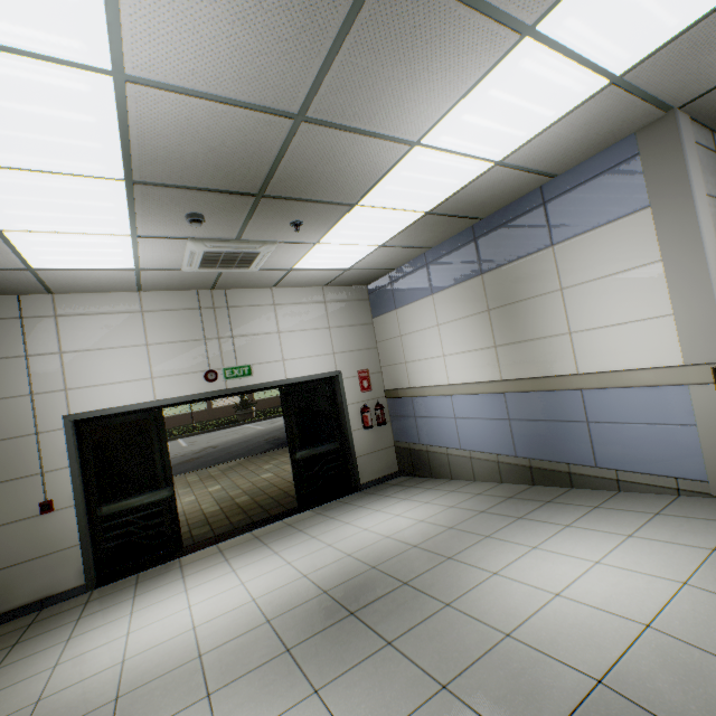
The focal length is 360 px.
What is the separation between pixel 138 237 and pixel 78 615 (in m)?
4.07

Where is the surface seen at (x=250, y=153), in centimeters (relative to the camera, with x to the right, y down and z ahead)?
(-80, -150, 264)

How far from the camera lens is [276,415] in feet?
84.4

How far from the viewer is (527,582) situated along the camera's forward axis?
8.27 ft

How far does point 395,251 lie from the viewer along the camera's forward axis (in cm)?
544

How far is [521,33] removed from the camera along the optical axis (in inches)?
79.8

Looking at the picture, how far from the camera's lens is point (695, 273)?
302cm

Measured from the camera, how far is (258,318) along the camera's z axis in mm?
6137

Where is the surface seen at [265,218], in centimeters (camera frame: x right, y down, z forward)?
(-95, -143, 368)

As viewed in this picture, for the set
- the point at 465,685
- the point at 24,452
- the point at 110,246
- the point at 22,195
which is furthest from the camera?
the point at 24,452

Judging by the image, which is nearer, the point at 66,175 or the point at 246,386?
the point at 66,175

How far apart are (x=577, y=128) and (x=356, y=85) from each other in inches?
81.7

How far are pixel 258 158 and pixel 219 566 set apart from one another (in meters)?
4.46

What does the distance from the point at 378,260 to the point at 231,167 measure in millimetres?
3260

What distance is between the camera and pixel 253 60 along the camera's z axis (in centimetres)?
190

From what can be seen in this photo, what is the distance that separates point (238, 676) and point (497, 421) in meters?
3.99

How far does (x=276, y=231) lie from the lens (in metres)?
4.02

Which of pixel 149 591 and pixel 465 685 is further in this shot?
pixel 149 591

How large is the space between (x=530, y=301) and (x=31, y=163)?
186 inches

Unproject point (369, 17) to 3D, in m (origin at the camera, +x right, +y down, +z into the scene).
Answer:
(0.06, -1.69, 1.77)

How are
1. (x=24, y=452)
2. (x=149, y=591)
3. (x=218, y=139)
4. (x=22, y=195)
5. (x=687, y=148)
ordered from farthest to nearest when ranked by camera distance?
(x=24, y=452) > (x=149, y=591) > (x=687, y=148) > (x=22, y=195) > (x=218, y=139)

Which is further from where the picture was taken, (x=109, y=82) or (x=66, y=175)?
(x=66, y=175)

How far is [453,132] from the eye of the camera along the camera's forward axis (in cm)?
280
